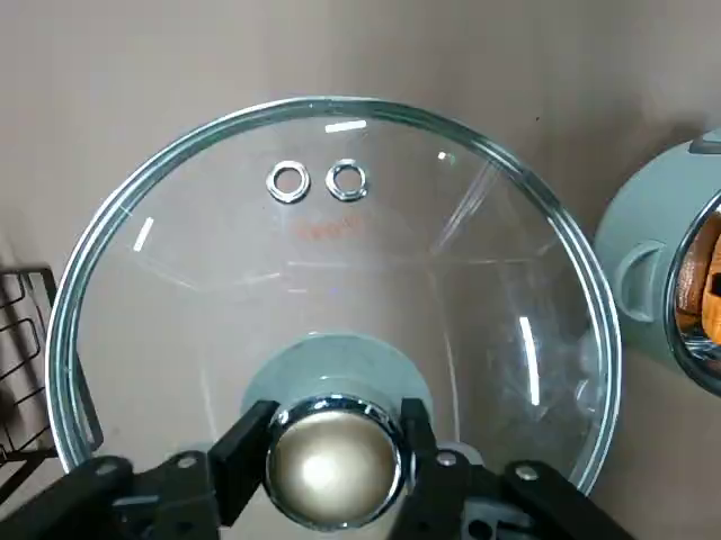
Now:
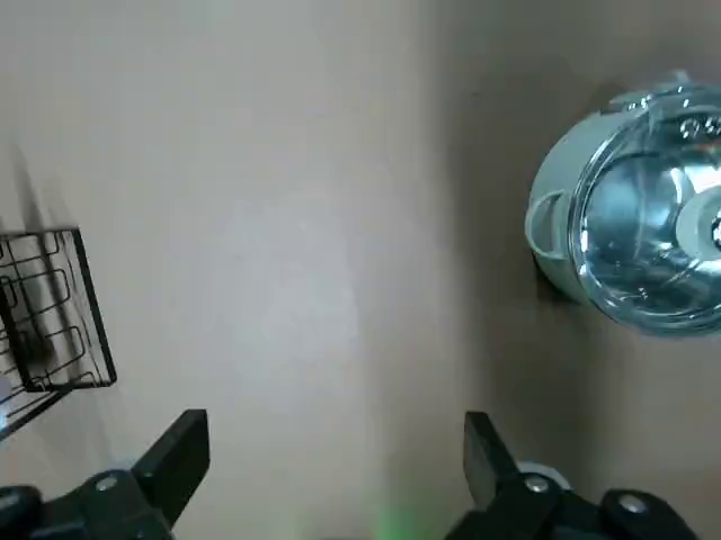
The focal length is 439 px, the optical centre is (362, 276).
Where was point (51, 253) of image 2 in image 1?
[15, 301]
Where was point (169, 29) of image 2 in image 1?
[168, 26]
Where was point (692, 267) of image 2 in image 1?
out of view
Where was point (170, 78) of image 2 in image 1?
[170, 86]
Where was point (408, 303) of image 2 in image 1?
hidden
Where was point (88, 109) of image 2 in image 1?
[61, 123]
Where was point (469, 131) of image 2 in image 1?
[528, 159]
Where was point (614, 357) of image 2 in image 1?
[666, 404]
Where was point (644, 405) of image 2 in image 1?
[694, 452]
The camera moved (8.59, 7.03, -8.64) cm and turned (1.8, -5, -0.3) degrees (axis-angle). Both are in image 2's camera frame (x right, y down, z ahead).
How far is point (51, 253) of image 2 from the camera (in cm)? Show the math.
In image 1: (15, 301)
Lens distortion: small
With the camera's turn undone = (15, 301) rotated by (-1.8, 5, 0.3) degrees = (73, 311)
Parallax in y = 311 − 253 = 58 px
Pixels from centre = 311 − 276 = 35 px
Depth = (focal length × move down − pixels from centre × move ahead) ÷ parallax = (439 × 7.03 − 35 × (-8.64)) ÷ 58 = (3086.17 − (-302.4)) ÷ 58 = 3388.57 ÷ 58 = 58.4 cm
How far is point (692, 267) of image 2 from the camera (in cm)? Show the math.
In image 1: out of view, so can't triangulate
Depth by eye ≈ 47.3 cm
